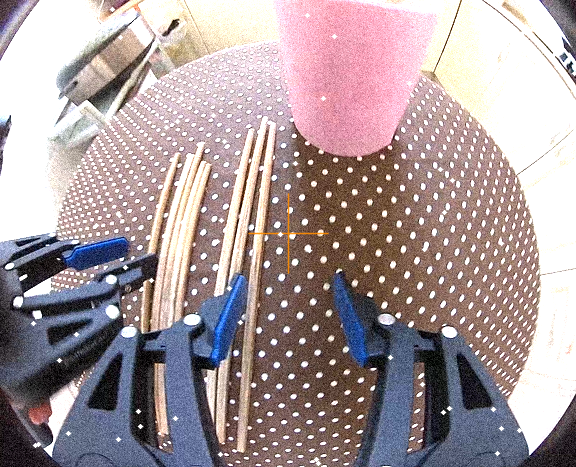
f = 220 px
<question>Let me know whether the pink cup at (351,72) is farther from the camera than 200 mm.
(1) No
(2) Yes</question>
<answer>1</answer>
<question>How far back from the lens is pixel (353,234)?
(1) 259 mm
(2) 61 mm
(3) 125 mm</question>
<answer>3</answer>
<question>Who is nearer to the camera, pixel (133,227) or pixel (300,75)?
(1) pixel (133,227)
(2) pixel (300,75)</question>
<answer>2</answer>
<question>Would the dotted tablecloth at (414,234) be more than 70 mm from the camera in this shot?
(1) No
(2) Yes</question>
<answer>2</answer>
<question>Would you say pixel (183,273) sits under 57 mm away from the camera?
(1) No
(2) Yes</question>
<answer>1</answer>
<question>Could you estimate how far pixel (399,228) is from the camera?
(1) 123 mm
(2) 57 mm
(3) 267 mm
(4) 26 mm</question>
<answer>1</answer>
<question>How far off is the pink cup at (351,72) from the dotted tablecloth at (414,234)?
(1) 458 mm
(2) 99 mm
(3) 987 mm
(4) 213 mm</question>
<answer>2</answer>
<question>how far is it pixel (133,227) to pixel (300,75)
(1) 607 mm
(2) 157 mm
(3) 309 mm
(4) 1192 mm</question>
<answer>2</answer>
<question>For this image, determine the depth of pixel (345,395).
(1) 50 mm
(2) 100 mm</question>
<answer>2</answer>
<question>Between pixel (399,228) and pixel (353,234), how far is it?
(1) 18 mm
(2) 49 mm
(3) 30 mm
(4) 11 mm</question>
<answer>3</answer>
